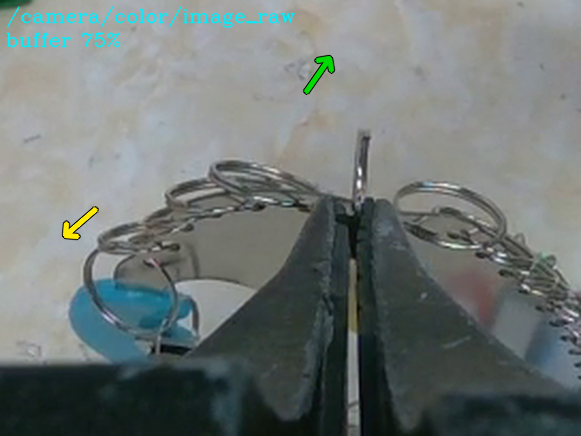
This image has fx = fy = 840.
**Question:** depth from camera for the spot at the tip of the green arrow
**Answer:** 359mm

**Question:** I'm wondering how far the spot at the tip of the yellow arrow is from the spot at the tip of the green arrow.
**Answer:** 131mm

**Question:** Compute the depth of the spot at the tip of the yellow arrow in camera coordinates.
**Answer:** 340mm

